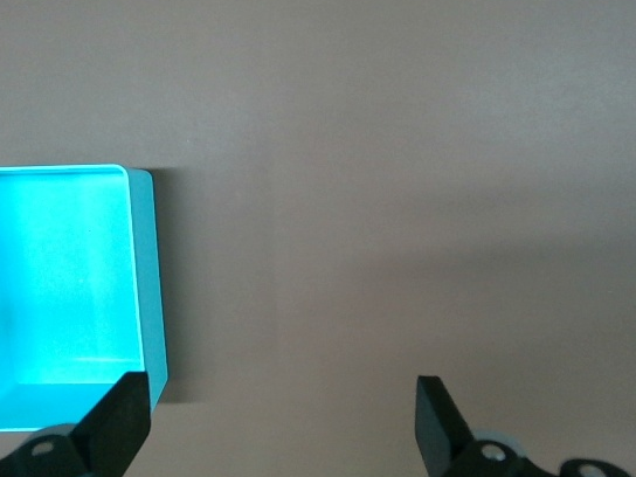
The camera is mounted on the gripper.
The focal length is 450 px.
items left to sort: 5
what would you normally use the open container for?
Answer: holding or sorting things
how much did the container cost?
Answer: i can't tell its price from a photo.
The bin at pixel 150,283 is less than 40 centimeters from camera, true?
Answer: no
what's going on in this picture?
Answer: a bright blue, empty open container sits on a plain grey-brown surface, with two black gripper fingers poking in at the bottom.
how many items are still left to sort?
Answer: 5 items
